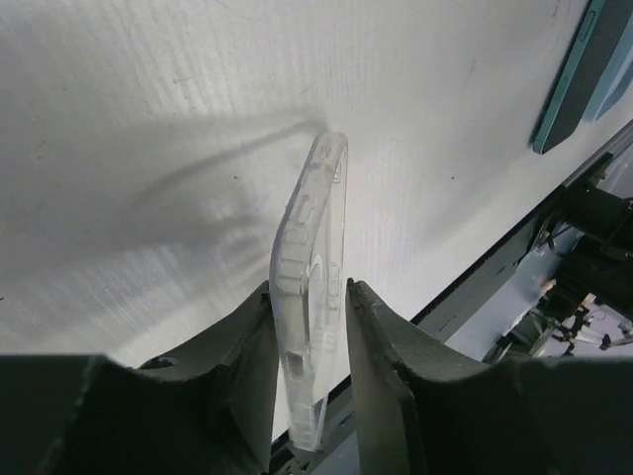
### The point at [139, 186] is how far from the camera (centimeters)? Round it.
The camera is 11 cm from the point at [139, 186].

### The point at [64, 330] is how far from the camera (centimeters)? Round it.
The camera is 12 cm from the point at [64, 330].

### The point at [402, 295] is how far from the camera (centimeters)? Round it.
The camera is 30 cm from the point at [402, 295].

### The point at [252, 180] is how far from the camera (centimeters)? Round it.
The camera is 14 cm from the point at [252, 180].

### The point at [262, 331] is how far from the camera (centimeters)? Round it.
The camera is 9 cm from the point at [262, 331].

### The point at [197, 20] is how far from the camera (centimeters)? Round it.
The camera is 10 cm from the point at [197, 20].

